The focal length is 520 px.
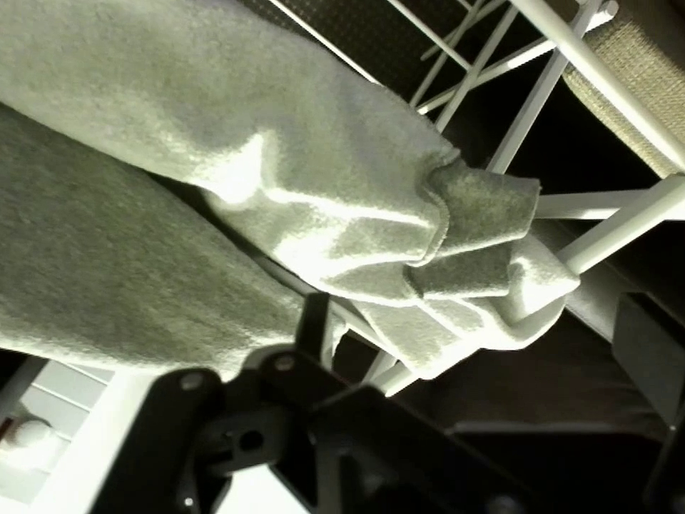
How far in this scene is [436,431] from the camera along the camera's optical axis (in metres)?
0.09

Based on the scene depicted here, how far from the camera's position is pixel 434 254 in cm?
26.5

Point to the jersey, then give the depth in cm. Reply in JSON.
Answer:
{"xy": [347, 142], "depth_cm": 25.6}

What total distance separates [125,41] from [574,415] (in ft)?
3.38

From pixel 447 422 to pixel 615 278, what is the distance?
671 mm

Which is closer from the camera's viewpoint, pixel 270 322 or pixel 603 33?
pixel 270 322

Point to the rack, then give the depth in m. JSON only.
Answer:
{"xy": [624, 100], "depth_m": 0.242}

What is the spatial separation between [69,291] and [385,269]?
0.16 meters

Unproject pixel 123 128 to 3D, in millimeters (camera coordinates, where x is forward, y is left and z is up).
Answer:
(253, 102, 60)

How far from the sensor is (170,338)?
28.9 cm

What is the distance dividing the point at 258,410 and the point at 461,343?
248mm

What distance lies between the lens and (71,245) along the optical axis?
263 mm

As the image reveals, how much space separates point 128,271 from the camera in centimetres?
27.9

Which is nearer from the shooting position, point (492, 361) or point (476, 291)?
point (476, 291)

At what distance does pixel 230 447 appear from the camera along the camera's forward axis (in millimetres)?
114

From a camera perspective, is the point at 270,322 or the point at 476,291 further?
the point at 270,322

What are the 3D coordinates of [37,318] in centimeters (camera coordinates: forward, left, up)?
(25.1, 13.9, -2.8)

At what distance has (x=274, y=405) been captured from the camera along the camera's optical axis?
0.11 m

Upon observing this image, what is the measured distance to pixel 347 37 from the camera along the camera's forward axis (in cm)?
124.3
